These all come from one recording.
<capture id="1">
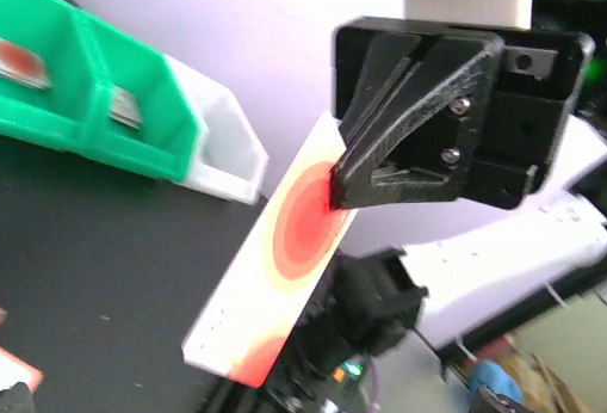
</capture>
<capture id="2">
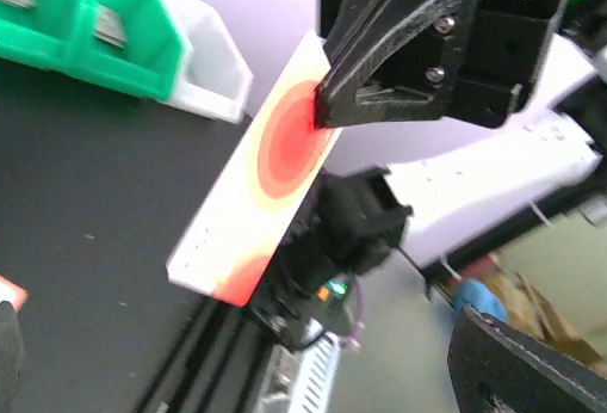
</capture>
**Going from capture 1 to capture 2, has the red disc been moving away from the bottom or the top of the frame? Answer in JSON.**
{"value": "the bottom"}

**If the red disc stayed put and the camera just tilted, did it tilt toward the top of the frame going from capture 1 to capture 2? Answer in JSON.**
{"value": "no"}

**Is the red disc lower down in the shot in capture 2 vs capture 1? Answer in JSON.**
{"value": "no"}

